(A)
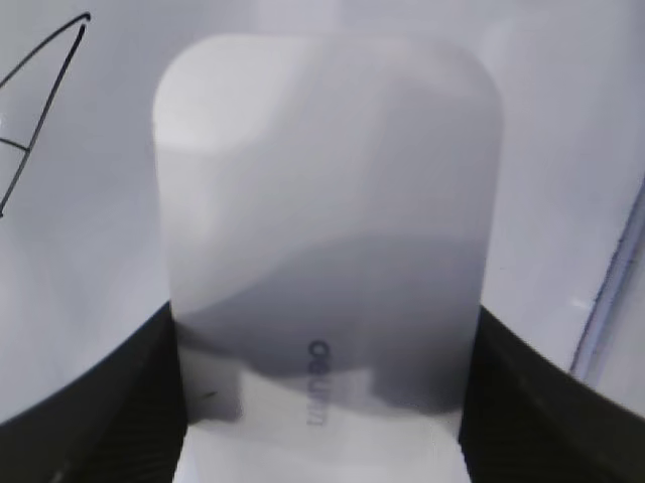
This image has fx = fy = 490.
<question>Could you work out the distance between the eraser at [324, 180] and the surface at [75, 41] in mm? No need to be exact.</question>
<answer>248</answer>
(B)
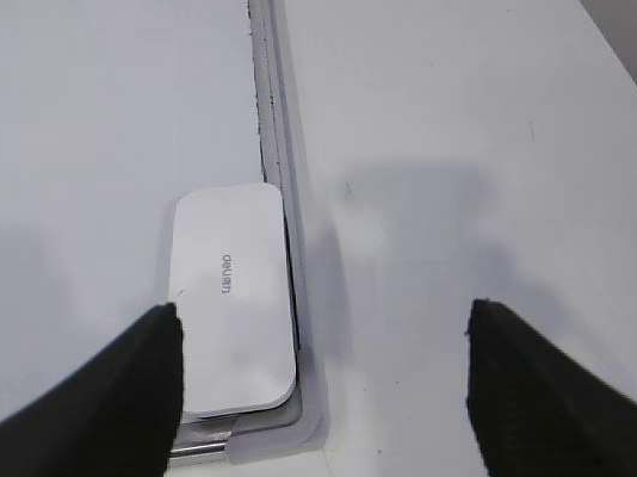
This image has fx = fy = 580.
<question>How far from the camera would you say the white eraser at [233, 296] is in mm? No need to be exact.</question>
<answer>289</answer>
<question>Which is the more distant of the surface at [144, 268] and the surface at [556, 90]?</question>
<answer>surface at [556, 90]</answer>
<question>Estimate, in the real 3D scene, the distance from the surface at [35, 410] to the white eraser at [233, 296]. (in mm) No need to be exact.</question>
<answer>207</answer>
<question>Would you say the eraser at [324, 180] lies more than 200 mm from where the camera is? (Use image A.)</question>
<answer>no</answer>
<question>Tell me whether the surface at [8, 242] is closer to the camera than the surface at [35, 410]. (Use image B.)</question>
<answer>no</answer>
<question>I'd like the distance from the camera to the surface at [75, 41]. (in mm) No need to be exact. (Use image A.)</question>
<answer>273</answer>
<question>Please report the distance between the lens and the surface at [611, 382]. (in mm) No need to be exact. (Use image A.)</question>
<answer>318</answer>
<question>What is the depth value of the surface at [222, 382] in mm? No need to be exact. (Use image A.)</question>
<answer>103</answer>
